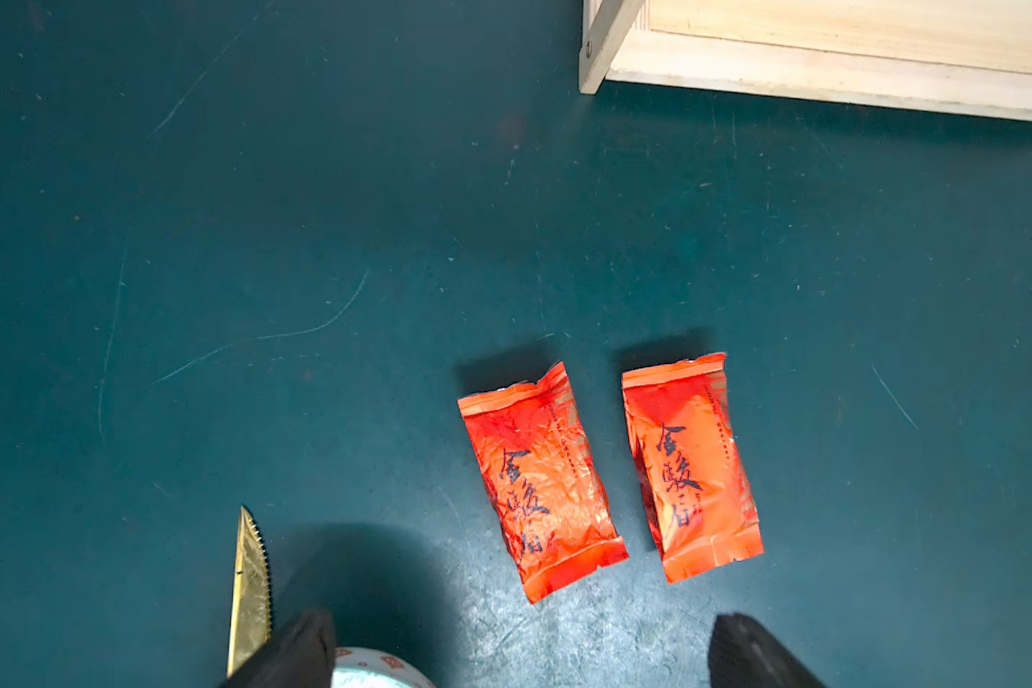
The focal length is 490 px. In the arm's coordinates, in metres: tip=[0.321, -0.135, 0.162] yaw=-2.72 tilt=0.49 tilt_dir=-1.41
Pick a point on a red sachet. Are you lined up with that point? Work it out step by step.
Red sachet: at (528, 438)
Spot straight below the gripper: (485, 485)
Gap right in the picture ≈ 0.019 m
Gap up in the picture ≈ 0.020 m
Picture right, in the arm's axes = (cos(yaw), sin(yaw)) = (cos(-2.72), sin(-2.72)) = (-0.912, -0.409)
Picture up, in the arm's axes = (-sin(yaw), cos(yaw)) = (0.409, -0.912)
Move = gap right · picture right + gap up · picture up = 0.019 · (-0.912, -0.409) + 0.020 · (0.409, -0.912) = (-0.009, -0.026) m
Goal = tip + move = (0.321, -0.135) + (-0.009, -0.026) = (0.312, -0.161) m
Distance to move = √((-0.009)² + (-0.026)²) = 0.028 m
Lined up (within 0.02 m)? 0.028 ≥ 0.02, so no
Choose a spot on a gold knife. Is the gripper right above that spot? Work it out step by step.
Gold knife: at (249, 560)
Spot straight below the gripper: (485, 485)
Gap right in the picture ≈ -0.112 m
Gap up in the picture ≈ -0.035 m
Picture right, in the arm's axes = (cos(yaw), sin(yaw)) = (cos(-2.72), sin(-2.72)) = (-0.912, -0.409)
Picture up, in the arm's axes = (-sin(yaw), cos(yaw)) = (0.409, -0.912)
Move = gap right · picture right + gap up · picture up = -0.112 · (-0.912, -0.409) + (-0.035) · (0.409, -0.912) = (0.088, 0.078) m
Goal = tip + move = (0.321, -0.135) + (0.088, 0.078) = (0.409, -0.057) m
Distance to move = √(0.088² + 0.078²) = 0.118 m
Lined up (within 0.02 m)? 0.118 ≥ 0.02, so no
